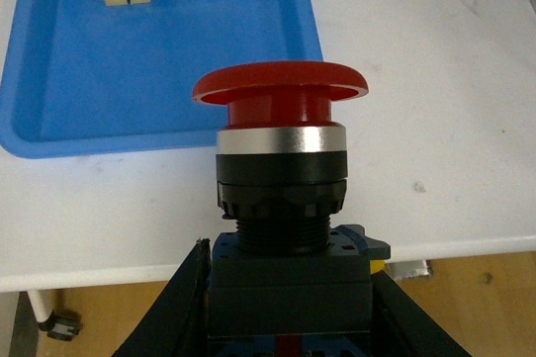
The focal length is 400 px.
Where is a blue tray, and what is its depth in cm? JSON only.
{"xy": [98, 80], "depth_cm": 35.5}
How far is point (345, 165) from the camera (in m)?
0.086
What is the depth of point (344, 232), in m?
0.095
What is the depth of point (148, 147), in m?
0.299
